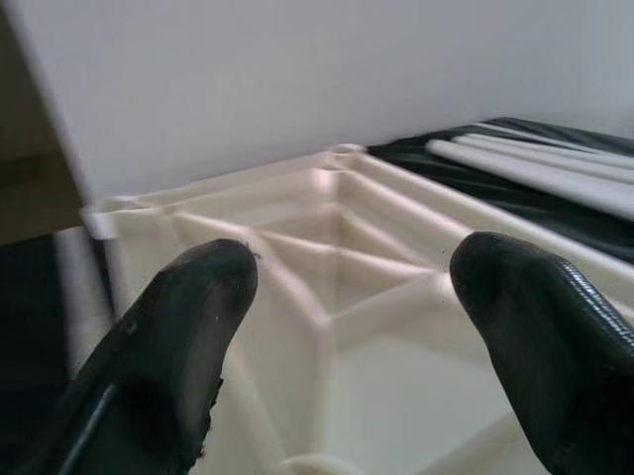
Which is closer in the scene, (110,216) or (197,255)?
(197,255)

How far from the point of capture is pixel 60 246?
0.45m

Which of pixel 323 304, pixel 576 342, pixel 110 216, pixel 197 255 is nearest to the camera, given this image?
pixel 576 342

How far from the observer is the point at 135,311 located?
6.4 centimetres

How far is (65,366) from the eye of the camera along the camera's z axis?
0.913 feet

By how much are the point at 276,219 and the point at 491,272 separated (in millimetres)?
410

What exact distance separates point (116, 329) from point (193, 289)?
14 millimetres

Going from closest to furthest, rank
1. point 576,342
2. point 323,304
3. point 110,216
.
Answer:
point 576,342
point 323,304
point 110,216

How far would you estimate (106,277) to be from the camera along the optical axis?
0.38 m

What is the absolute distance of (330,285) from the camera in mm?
331

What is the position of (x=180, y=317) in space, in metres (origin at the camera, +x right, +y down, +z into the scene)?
(-0.023, 0.013, 0.064)

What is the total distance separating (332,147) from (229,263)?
648 millimetres

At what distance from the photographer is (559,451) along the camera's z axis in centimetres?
6.4

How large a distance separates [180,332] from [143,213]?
0.44 metres

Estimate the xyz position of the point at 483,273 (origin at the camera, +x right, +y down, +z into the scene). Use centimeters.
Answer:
(3.5, 0.9, 8.8)

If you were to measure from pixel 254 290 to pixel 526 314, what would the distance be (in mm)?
61

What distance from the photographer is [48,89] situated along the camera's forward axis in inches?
18.75

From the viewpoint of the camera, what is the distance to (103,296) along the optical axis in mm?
355

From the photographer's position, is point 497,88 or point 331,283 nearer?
point 331,283

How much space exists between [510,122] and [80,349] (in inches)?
34.47

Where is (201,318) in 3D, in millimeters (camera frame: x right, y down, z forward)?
(-21, 14, 69)

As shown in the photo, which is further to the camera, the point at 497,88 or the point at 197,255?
the point at 497,88

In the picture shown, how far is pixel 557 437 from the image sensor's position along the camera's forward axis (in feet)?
0.21
